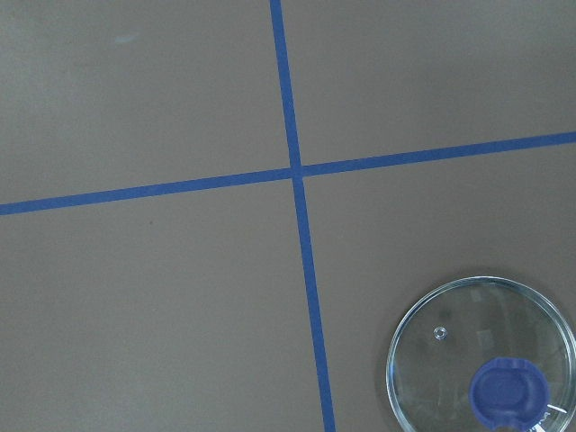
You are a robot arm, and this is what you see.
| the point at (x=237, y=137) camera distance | 0.387 m |
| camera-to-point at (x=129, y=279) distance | 0.388 m |
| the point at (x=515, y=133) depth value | 0.381 m |
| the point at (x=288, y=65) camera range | 0.386 m |
